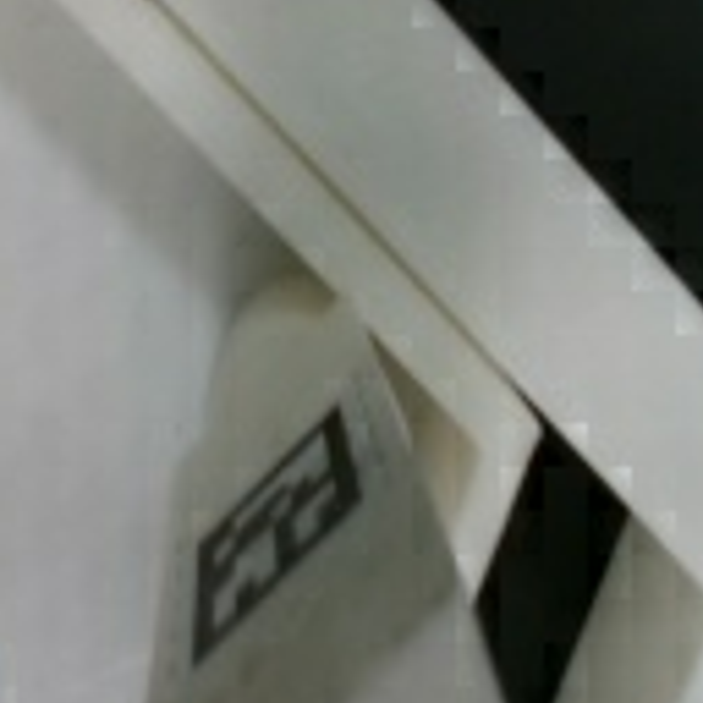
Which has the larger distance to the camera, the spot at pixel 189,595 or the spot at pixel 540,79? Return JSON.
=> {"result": "spot at pixel 540,79"}
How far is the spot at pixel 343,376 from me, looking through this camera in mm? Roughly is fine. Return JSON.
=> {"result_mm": 113}
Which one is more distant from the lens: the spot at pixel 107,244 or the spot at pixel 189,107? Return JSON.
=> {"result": "spot at pixel 107,244"}
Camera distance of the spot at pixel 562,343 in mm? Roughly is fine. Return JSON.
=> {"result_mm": 135}
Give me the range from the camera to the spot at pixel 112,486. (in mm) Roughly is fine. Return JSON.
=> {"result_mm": 155}
